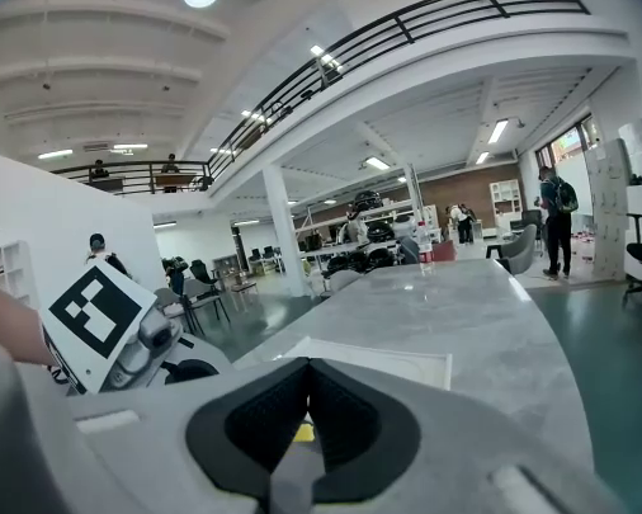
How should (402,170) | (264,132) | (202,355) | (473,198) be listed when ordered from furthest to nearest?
(473,198) → (264,132) → (402,170) → (202,355)

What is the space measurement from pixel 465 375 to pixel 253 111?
4488mm

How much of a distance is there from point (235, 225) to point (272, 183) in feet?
7.20

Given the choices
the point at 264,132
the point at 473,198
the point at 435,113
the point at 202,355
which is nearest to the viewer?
the point at 202,355

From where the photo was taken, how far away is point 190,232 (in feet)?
14.18

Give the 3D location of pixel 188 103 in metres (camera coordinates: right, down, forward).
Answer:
(-3.773, -4.508, 3.982)

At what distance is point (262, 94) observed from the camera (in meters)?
3.65

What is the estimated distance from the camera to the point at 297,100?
9.040 ft

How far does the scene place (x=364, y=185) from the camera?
9.556ft

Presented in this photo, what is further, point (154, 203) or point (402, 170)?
point (154, 203)

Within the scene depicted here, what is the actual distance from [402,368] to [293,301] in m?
3.15

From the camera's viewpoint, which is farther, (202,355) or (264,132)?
(264,132)

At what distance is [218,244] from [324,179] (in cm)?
324.5

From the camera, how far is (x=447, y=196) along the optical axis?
14.853 feet

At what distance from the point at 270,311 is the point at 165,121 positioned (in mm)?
6425

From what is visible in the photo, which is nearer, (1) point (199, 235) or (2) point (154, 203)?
(2) point (154, 203)

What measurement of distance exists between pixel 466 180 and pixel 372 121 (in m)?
3.32

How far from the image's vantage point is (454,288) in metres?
0.56

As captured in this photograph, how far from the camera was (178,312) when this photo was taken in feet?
7.29

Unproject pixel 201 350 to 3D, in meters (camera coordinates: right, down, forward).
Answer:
(-0.116, 0.090, 0.154)

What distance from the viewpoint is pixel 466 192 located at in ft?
13.96

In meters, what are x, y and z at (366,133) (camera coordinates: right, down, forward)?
(0.773, -2.092, 2.917)

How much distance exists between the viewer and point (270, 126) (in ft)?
10.30
